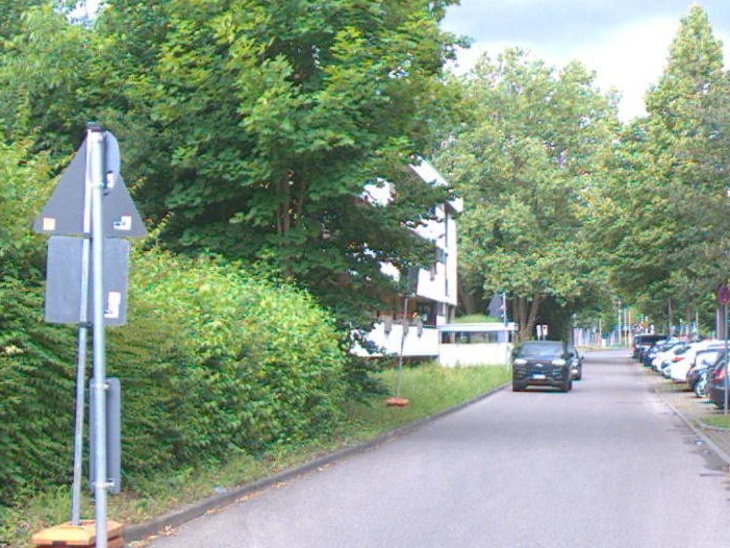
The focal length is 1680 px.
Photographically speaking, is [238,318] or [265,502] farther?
[238,318]

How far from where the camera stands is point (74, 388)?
14208mm

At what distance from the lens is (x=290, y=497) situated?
18.6m

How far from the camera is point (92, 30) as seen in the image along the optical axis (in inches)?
1235

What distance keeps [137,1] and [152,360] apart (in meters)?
14.5

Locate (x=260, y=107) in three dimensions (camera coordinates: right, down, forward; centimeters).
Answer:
(-162, -246, 2661)

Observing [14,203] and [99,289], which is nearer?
[99,289]

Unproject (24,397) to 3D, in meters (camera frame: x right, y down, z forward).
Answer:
(-2.79, 0.97, 14.02)

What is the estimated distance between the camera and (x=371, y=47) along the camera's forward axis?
29.7 metres

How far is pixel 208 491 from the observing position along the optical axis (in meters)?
16.8

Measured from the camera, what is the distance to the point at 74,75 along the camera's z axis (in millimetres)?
30118

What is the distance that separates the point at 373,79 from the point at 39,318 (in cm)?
1316

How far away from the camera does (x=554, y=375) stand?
59083 millimetres

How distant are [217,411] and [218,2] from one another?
10850mm

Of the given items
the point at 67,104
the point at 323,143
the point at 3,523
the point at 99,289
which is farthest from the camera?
the point at 67,104

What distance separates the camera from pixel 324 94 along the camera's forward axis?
2795 centimetres

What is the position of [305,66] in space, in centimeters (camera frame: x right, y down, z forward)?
(-96, -326, 2805)

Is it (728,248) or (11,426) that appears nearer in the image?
(11,426)

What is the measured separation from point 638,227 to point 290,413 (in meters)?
39.4

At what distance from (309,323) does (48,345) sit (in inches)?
418

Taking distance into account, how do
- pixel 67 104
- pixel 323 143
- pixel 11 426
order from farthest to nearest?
pixel 67 104 > pixel 323 143 > pixel 11 426

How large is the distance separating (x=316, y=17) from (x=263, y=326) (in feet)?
26.5

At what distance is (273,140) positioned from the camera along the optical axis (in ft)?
88.2
